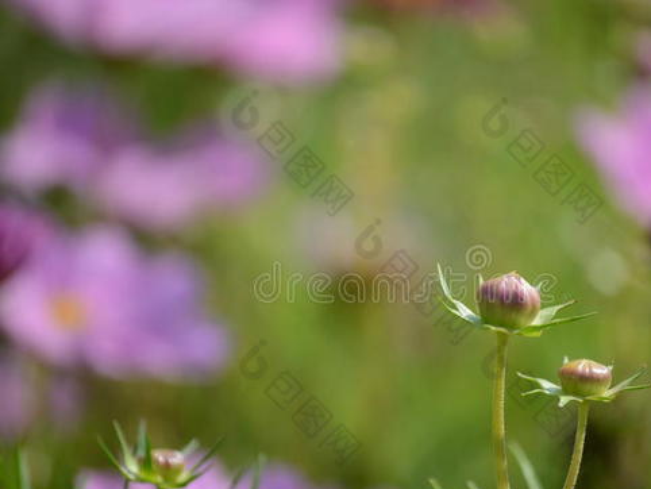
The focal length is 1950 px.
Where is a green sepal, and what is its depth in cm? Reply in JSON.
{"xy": [524, 331], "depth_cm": 29.1}
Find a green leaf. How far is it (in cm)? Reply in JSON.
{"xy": [532, 488], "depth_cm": 30.9}
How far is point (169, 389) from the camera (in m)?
0.613
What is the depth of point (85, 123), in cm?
59.8
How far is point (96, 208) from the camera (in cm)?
61.0
